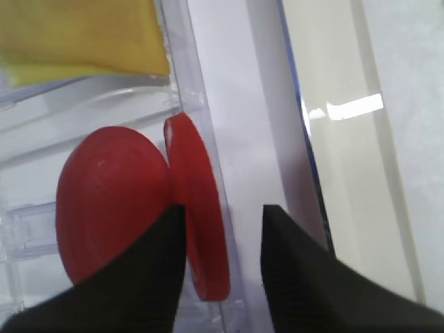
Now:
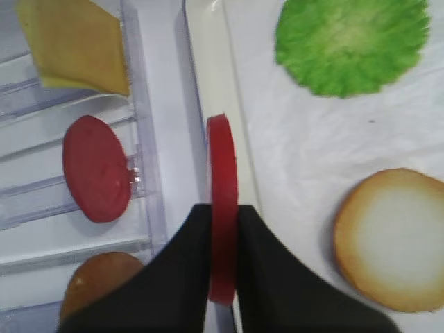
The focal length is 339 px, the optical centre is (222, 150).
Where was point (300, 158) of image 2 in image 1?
out of view
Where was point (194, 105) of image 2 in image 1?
[279, 88]
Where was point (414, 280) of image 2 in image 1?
out of view
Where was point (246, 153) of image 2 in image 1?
[382, 181]
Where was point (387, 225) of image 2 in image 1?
out of view
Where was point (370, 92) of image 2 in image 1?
out of view
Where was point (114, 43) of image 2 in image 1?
out of view
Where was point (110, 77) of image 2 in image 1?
[135, 48]
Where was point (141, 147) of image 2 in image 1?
hidden
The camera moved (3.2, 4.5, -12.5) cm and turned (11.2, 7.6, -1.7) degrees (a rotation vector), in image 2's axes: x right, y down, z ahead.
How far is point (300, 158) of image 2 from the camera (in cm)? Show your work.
Same point in image 1: out of view, so can't triangulate
Depth by eye ≈ 27.3 cm
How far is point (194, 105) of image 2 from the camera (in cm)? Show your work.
Same point in image 1: (279, 88)
Lens distortion: small
Corrected for the turn = (279, 88) rotated by (-11.2, -7.6, 1.7) degrees = (234, 156)
Shift in y = 156 - 105 = 51 px
Pixels from centre = 156 - 150 = 6 px
Depth = (focal length · move down - pixels from centre · move ahead) / shift = (339 · 4.5 - 6 · (-12.5)) / 51 = (1525.5 - (-75)) / 51 = 1600.5 / 51 = 31.4 cm
